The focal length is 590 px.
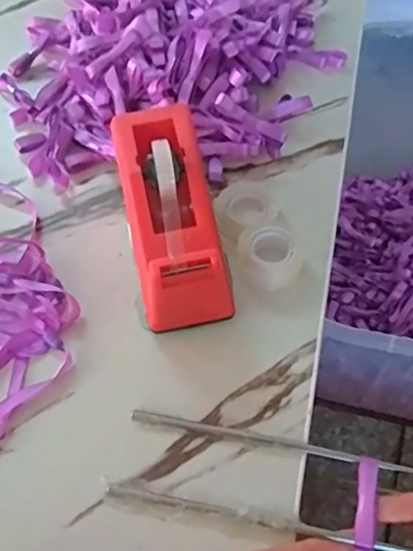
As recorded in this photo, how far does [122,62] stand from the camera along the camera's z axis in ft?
1.669

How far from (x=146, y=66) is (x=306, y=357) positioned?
0.280 m

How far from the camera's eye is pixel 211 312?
402mm

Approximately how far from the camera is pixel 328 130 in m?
0.518

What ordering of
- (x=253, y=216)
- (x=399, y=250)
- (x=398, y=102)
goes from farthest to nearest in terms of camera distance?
(x=398, y=102) > (x=399, y=250) > (x=253, y=216)

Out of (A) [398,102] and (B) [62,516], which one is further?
(A) [398,102]

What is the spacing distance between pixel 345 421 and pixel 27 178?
0.866m

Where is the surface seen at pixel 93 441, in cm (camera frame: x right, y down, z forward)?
(-7.3, 10.8, 37.0)

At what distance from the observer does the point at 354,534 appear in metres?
0.335

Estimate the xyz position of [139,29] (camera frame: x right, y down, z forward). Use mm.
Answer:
(-57, -204, 510)

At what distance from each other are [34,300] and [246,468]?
0.190 m

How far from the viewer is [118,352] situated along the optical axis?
403mm

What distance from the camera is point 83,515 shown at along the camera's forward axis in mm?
346

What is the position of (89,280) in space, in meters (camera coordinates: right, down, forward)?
(-0.088, 0.005, 0.437)

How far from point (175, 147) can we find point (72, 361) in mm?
163

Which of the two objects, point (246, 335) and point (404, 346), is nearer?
point (246, 335)

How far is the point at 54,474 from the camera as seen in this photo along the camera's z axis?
36.2cm

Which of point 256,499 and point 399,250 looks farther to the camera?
point 399,250

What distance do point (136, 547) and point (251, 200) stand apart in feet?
0.871

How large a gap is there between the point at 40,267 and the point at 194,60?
0.215 m

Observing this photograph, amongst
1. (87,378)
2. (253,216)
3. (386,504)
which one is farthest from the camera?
(253,216)

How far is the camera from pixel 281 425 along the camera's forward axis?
37.5cm

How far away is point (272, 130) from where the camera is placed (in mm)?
493
